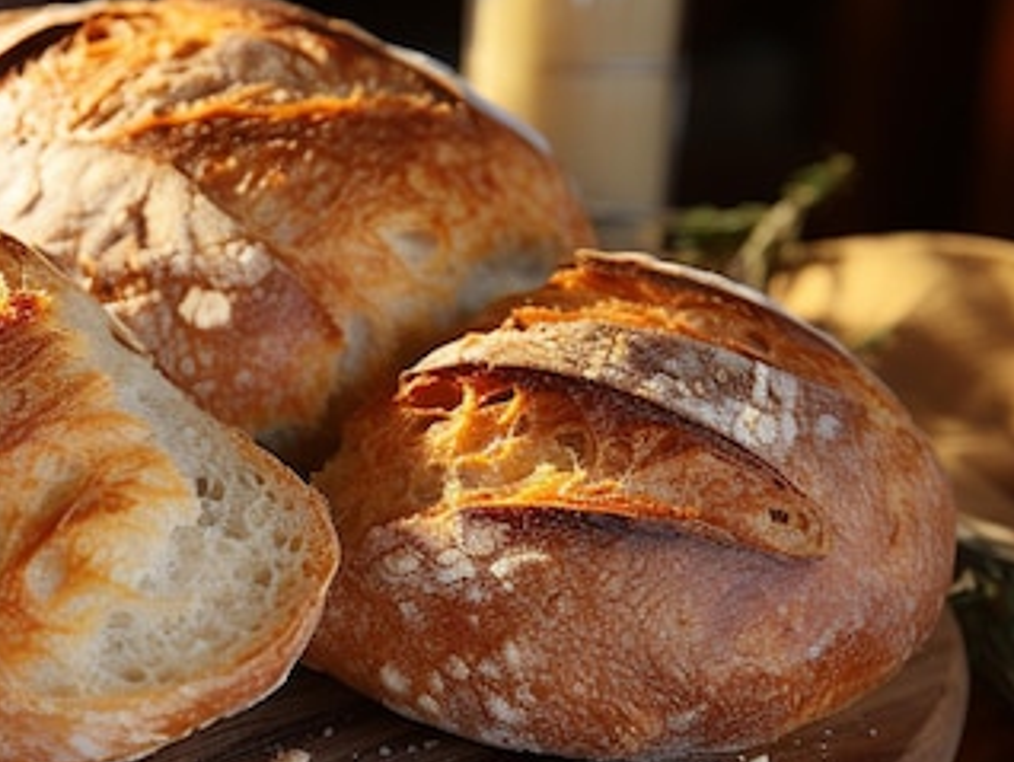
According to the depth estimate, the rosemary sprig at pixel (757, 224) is 99.0cm from the camera.
